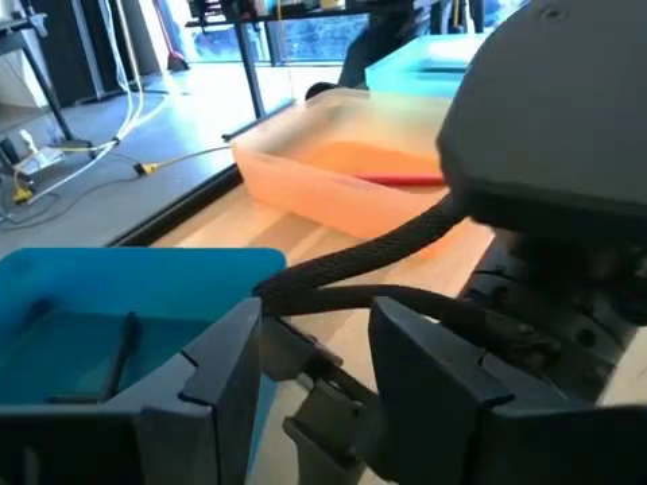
Q: Tell the distance of the fingers tips to the teal bin @ (16, 348). I need it in millimetres. Roughly is fine.
A: About 348 millimeters
